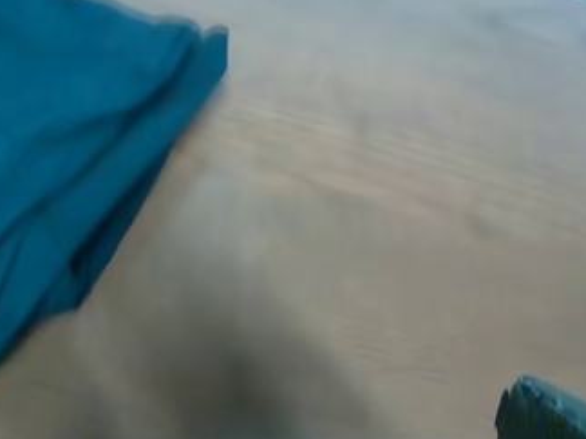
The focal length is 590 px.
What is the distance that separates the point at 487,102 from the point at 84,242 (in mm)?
304

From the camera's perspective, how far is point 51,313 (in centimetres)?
25.0

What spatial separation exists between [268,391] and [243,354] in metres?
0.02

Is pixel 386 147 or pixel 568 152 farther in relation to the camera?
pixel 568 152

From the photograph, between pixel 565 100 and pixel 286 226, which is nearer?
pixel 286 226

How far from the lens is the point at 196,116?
35.4cm

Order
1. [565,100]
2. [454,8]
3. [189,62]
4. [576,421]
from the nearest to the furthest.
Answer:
[576,421] → [189,62] → [565,100] → [454,8]

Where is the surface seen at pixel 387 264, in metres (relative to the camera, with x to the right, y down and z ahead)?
(0.049, 0.024, 0.318)

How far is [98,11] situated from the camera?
0.36 meters

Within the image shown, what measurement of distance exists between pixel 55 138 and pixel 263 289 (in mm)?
125

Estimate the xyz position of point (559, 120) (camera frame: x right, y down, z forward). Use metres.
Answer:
(0.187, -0.071, 0.440)

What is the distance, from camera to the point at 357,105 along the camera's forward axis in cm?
39.8

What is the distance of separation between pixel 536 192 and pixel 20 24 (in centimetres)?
33.3

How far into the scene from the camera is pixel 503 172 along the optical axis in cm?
38.8

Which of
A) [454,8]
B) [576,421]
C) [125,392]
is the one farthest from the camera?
[454,8]

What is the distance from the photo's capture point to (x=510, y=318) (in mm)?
315

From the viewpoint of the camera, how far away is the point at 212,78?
355 mm

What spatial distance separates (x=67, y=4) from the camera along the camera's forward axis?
355 millimetres

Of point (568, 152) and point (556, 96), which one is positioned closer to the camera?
point (568, 152)

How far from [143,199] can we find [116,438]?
0.12 metres

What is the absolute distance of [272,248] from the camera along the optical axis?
1.006ft

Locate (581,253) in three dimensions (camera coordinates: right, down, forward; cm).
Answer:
(16.3, 1.9, 35.7)

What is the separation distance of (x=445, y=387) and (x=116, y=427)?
149 mm
